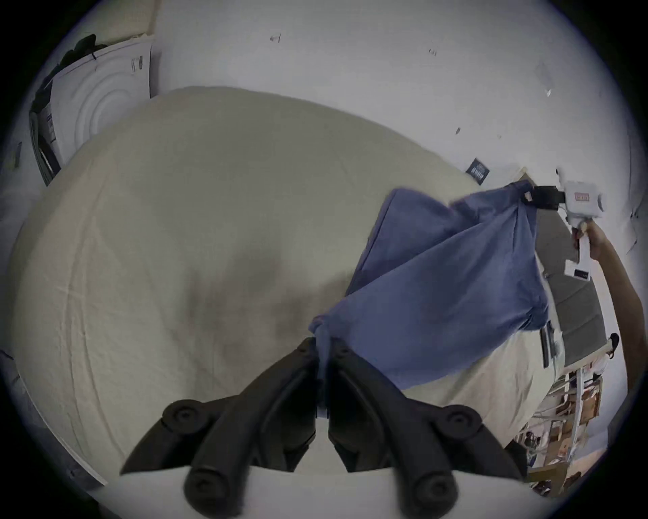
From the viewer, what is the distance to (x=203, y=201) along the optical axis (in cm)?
20.1

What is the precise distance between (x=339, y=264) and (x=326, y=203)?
9.8cm

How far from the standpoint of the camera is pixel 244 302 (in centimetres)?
16.4

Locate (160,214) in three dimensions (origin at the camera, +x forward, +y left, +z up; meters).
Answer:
(0.173, 0.200, 0.057)

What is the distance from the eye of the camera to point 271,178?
10.12 inches

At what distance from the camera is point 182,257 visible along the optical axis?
0.161 m

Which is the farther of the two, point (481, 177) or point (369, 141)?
point (481, 177)

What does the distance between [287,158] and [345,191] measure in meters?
0.119

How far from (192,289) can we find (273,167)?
0.217 m

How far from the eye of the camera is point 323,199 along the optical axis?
0.872 feet

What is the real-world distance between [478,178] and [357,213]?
1220 mm

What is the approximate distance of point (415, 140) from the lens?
789mm

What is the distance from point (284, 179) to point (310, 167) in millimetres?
65

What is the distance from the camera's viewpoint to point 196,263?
164mm

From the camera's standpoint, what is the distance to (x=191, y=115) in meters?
0.323

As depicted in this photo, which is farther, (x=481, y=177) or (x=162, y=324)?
(x=481, y=177)

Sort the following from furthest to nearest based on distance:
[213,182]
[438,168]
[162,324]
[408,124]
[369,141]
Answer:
[408,124]
[438,168]
[369,141]
[213,182]
[162,324]

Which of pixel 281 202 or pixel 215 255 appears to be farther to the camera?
pixel 281 202

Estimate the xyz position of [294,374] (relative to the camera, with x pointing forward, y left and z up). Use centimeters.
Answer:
(7.3, 1.3, -4.9)

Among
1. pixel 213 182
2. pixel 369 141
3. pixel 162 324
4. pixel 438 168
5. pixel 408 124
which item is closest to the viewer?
pixel 162 324

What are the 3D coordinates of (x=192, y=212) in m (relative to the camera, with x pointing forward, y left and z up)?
(0.189, 0.157, 0.057)

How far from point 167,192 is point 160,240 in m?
0.082

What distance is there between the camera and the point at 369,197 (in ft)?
1.006
